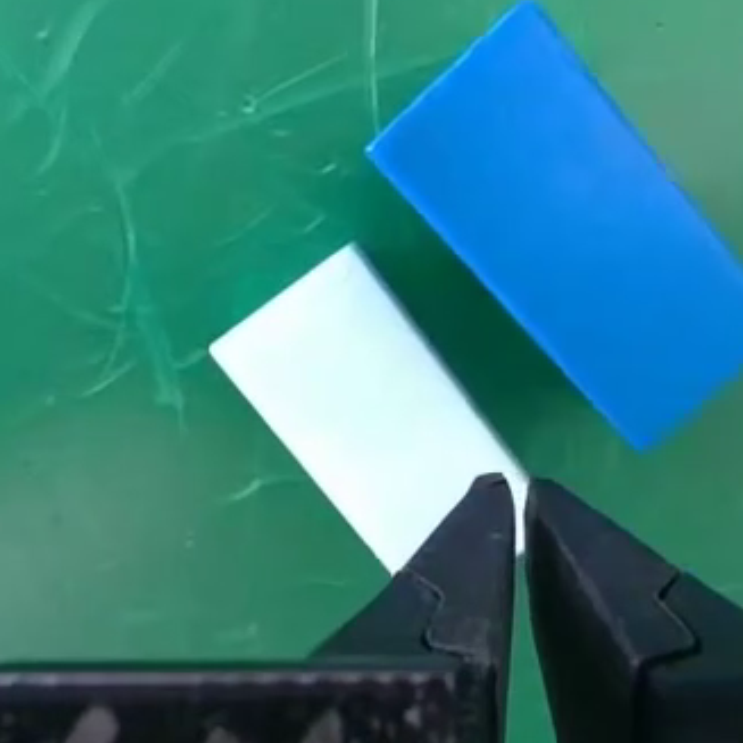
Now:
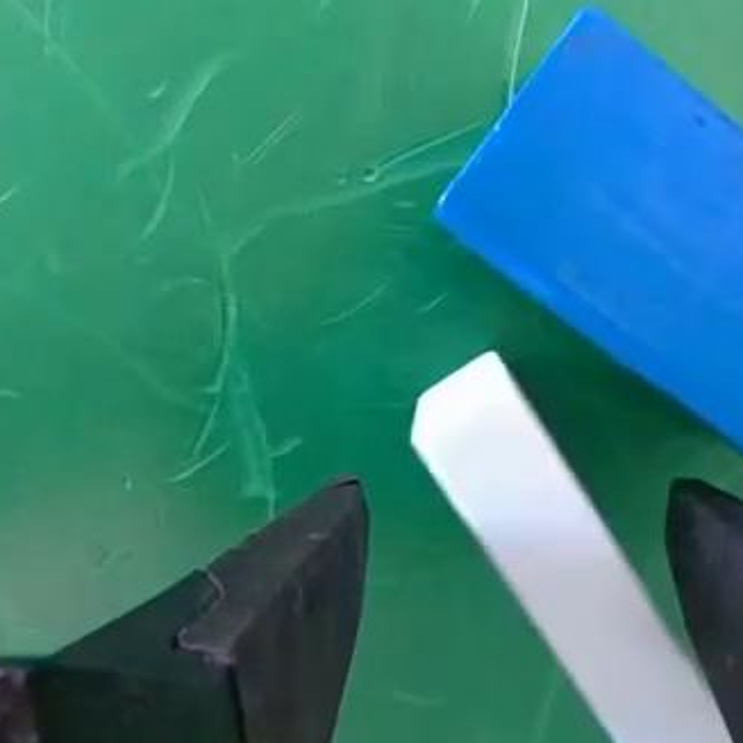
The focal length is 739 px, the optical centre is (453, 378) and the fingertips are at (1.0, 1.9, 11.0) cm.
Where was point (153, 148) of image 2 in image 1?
[45, 86]
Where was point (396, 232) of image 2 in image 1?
[276, 160]
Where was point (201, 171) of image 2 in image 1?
[91, 106]
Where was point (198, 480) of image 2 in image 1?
[112, 393]
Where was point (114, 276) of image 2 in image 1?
[19, 207]
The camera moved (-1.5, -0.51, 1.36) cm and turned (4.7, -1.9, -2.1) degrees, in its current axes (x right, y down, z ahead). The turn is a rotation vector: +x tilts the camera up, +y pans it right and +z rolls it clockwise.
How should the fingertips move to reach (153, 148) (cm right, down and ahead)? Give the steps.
In image 1: (45, 86)
Lens distortion: small
With the camera's turn undone = (45, 86) rotated by (-4.7, 1.9, 2.1) degrees = (97, 145)
Disparity in x = 97 - 153 = -56 px
Pixels from centre = 97 - 453 = -356 px
Depth = (focal length · move right - pixels from centre · move ahead) / disparity = (739 · (-1.5) - (-356) · 1.36) / (-56) = (-1108.5 - (-484.16)) / (-56) = -624.34 / (-56) = 11.1 cm
Right of the camera = (x - centre x) · depth / focal length = (153 - 453) · 11.1 / 739 = -4.5 cm
Down from the camera = (y - centre y) · depth / focal length = (148 - 378) · 11.1 / 739 = -3.5 cm
Offset = (right, down, depth) - fingertips = (-4.5, -3.5, 11.1) - (1.0, 1.9, 11.0) = (-5.5, -5.4, 0.1) cm
If I closed now, would that point be between the fingertips? no
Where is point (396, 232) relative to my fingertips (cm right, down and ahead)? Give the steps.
In image 1: (276, 160)
Lens distortion: small
With the camera's turn undone = (276, 160) rotated by (-4.7, 1.9, 2.1) degrees = (312, 220)
Disparity in x = 312 - 396 = -84 px
Pixels from centre = 312 - 453 = -141 px
Depth = (focal length · move right - pixels from centre · move ahead) / disparity = (739 · (-1.5) - (-141) · 1.36) / (-84) = (-1108.5 - (-191.76)) / (-84) = -916.74 / (-84) = 10.9 cm
Right of the camera = (x - centre x) · depth / focal length = (396 - 453) · 10.9 / 739 = -0.8 cm
Down from the camera = (y - centre y) · depth / focal length = (232 - 378) · 10.9 / 739 = -2.2 cm
Offset = (right, down, depth) - fingertips = (-0.8, -2.2, 10.9) - (1.0, 1.9, 11.0) = (-1.8, -4.1, -0.1) cm
If I closed now, would that point be between the fingertips? no
